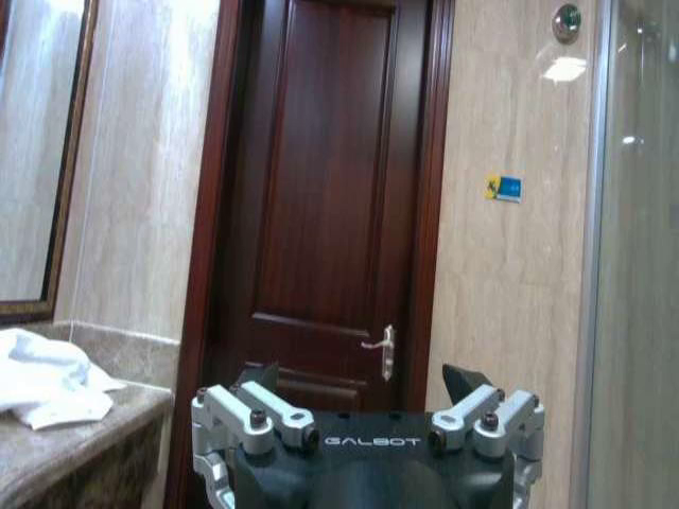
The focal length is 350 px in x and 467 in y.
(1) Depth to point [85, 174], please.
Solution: Point [85, 174] sits about 1108 millimetres away.
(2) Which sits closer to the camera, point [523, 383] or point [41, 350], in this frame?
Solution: Point [41, 350] is closest.
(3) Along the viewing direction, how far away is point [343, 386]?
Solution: Its depth is about 1166 millimetres.
